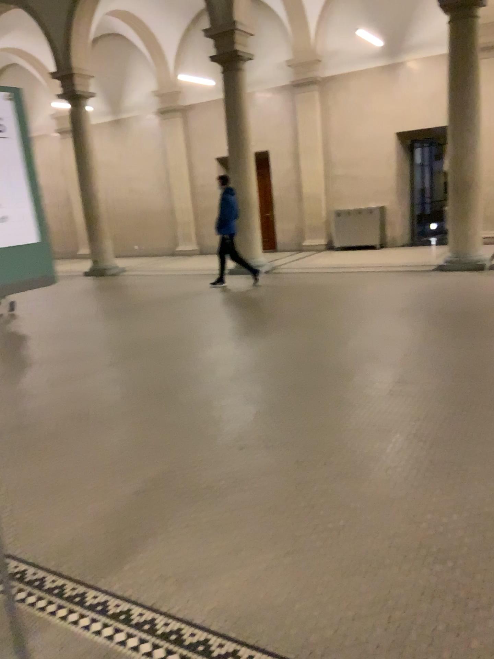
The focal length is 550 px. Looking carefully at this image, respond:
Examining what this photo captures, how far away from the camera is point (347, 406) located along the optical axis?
3.97 metres

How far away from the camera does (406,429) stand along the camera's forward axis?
11.5ft

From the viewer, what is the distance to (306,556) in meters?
2.40

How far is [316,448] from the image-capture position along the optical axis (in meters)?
3.39

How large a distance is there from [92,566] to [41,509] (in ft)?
2.18

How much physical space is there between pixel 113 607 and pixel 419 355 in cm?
350

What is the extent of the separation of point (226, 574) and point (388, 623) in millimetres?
685

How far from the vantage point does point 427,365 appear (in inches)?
182

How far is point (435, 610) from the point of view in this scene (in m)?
2.05

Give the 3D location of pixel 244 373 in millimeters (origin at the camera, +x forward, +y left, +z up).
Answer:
(4855, 12, -450)

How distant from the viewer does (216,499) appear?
2.91 meters

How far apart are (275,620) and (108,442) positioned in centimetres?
201

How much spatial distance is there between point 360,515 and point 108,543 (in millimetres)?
1213

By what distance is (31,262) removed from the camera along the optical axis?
1.13 m

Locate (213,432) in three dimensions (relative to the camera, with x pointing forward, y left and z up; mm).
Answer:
(3754, 220, -751)

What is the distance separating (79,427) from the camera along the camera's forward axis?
4.04 meters

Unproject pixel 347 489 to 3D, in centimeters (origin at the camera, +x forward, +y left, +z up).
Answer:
(290, -53, -88)
